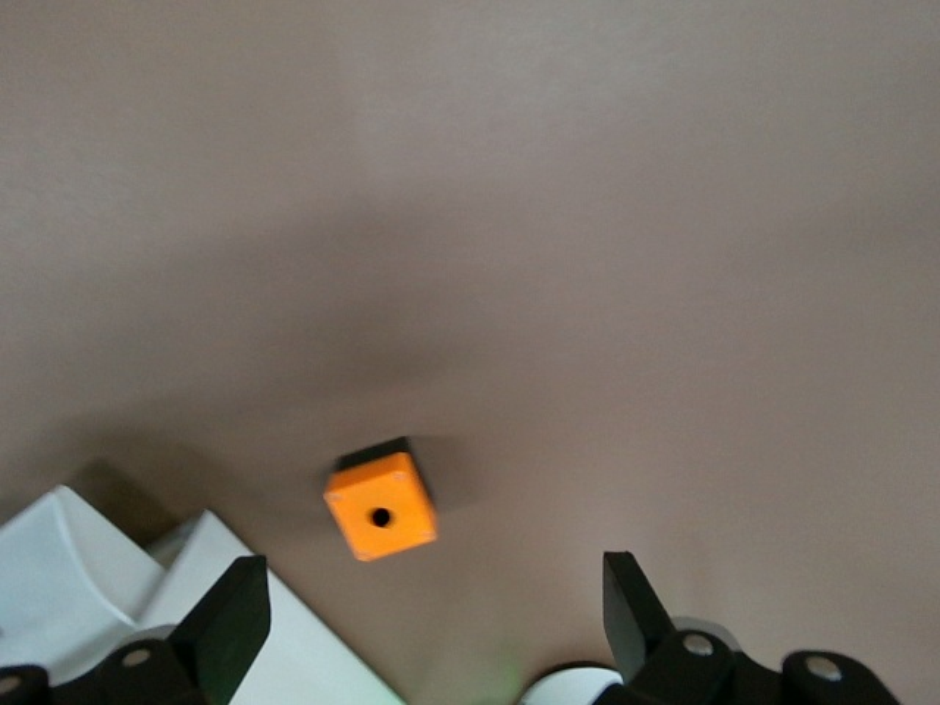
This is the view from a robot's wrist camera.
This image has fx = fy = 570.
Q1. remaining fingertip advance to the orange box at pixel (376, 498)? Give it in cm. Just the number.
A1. 31.8

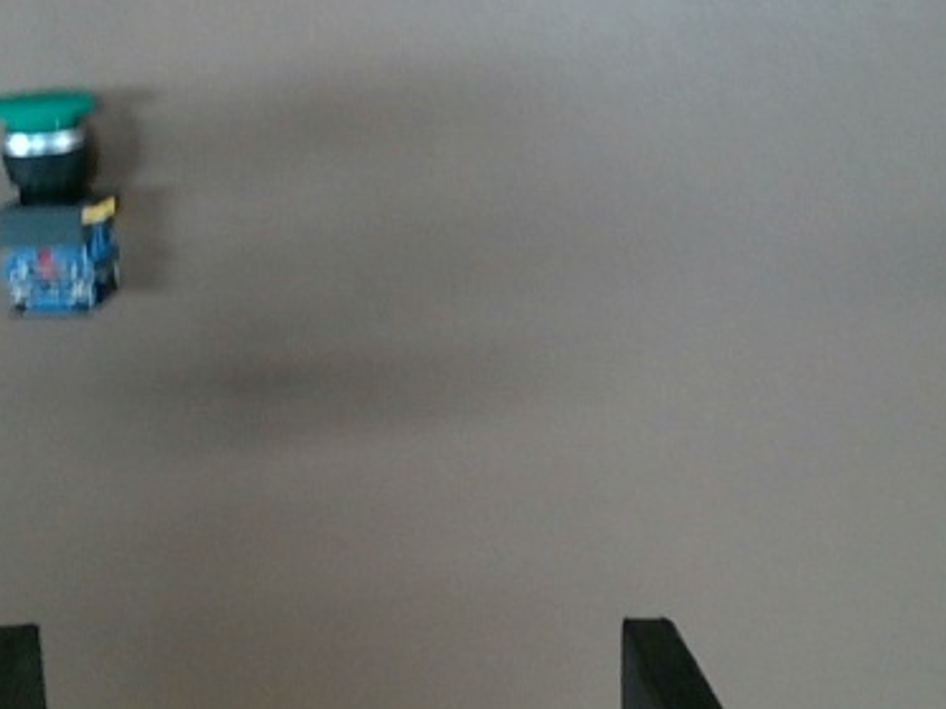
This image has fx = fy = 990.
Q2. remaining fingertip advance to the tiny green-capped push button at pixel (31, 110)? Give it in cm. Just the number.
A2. 19.2

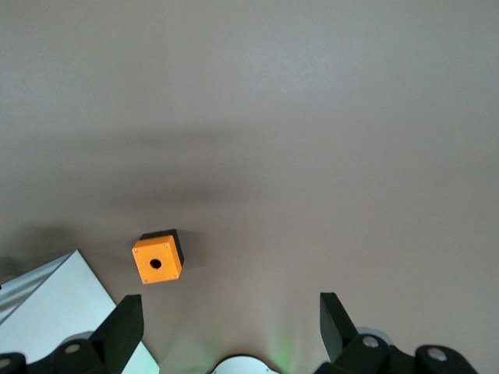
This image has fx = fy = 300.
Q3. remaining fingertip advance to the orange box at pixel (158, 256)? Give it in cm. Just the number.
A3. 38.9

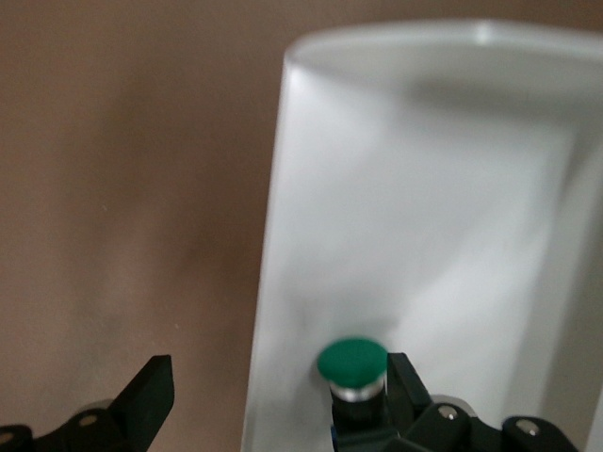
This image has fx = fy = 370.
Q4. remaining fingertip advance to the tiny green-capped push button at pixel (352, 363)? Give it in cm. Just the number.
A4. 4.6

